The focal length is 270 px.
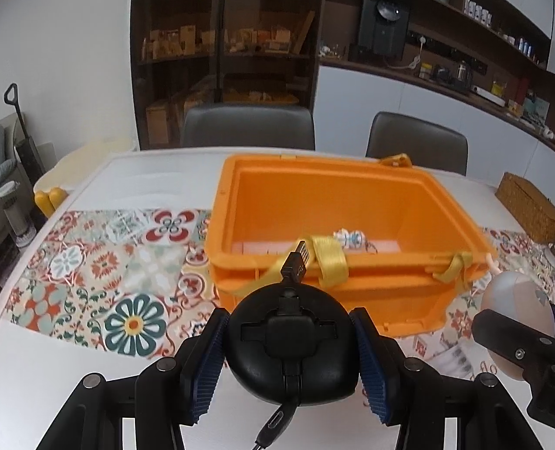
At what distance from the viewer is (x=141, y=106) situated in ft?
3.669

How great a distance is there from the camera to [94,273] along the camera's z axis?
0.346m

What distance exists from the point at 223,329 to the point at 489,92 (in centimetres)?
185.8

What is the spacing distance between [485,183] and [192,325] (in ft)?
3.311

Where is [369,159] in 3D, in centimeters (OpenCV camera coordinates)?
(26.2, -19.2, 72.7)

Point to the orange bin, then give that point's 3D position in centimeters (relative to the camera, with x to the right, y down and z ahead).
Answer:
[419, 194], at (20.9, -4.9, 35.7)

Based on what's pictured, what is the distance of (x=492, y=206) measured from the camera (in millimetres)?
618

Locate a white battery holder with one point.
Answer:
(454, 357)

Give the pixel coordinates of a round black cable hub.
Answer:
[292,342]

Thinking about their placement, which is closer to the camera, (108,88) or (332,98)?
(332,98)

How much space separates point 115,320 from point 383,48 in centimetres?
161.1

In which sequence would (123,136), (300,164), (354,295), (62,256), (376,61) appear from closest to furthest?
(354,295), (300,164), (62,256), (376,61), (123,136)

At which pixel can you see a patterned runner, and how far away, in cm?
(127, 264), 36.7 cm

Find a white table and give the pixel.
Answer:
[53, 377]

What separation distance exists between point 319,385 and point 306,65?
4.311ft

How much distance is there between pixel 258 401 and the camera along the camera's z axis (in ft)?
0.760

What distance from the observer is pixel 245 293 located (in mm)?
204

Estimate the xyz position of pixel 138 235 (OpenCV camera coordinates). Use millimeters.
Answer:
(-242, 14, 420)

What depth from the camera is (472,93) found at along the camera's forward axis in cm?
119.3

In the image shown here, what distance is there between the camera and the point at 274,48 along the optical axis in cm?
105.8

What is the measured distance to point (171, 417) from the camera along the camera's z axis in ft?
0.170

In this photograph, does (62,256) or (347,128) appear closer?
(62,256)
